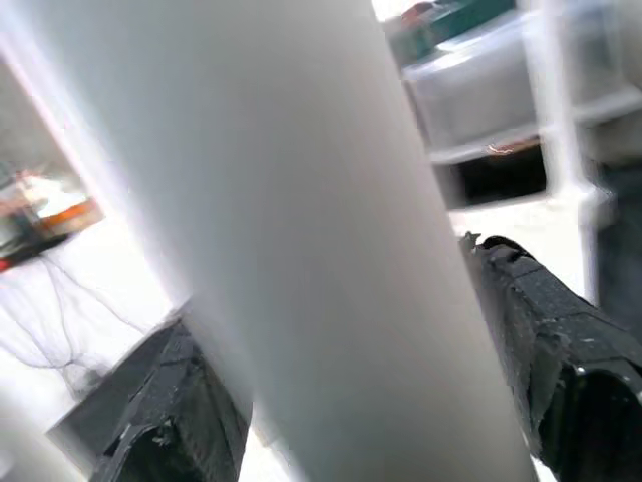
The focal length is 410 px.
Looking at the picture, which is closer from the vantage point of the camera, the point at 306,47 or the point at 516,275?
the point at 306,47

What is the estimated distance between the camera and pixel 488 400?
0.211ft

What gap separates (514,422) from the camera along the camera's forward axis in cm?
6.9

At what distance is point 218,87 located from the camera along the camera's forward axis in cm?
4.9

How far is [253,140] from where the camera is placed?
5.0 cm

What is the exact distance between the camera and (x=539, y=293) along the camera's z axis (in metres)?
0.07

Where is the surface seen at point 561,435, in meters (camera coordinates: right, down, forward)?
(0.036, 0.030, 0.062)

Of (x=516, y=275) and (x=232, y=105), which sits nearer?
(x=232, y=105)

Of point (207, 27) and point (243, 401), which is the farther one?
point (243, 401)

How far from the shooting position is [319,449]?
0.203 feet

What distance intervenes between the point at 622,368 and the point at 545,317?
1.2 cm

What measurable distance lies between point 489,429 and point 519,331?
17mm

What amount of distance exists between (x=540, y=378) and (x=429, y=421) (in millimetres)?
20

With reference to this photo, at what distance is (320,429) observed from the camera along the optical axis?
6.1cm

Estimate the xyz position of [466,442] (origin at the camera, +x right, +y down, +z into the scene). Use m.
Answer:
(0.023, 0.032, 0.063)

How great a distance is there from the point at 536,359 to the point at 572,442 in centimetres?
1.2

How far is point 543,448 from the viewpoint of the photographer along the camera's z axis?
6.7 centimetres

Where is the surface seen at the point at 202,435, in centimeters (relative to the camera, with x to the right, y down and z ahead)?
(-1.9, 3.2, 6.6)

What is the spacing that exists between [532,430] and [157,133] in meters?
0.07

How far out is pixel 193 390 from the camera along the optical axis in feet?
0.21
